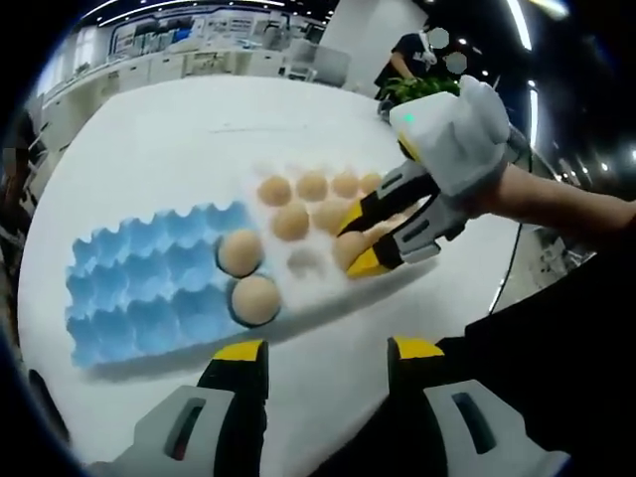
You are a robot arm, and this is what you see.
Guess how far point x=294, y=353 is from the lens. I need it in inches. Somewhere near 7.2 inches.
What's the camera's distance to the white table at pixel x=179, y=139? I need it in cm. About 30.6 centimeters.
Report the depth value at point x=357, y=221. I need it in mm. Roughly 224 millimeters.
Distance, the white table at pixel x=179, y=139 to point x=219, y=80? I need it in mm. Approximately 538 millimeters.
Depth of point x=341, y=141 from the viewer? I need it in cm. Somewhere near 49.0 centimeters.
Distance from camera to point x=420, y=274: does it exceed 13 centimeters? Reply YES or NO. YES
